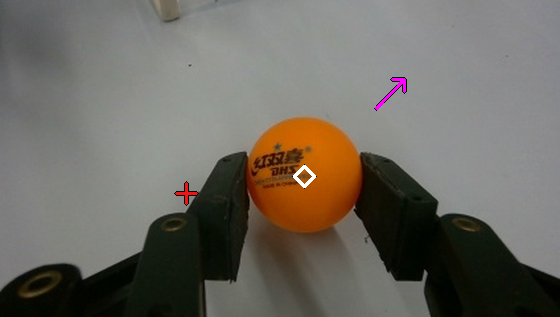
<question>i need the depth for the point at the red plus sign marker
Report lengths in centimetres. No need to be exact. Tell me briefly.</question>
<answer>The point at the red plus sign marker sits about 13 cm away.</answer>
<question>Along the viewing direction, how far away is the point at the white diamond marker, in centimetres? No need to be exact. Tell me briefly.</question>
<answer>Somewhere near 7 cm.</answer>
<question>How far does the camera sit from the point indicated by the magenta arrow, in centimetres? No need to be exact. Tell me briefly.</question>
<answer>16 cm.</answer>
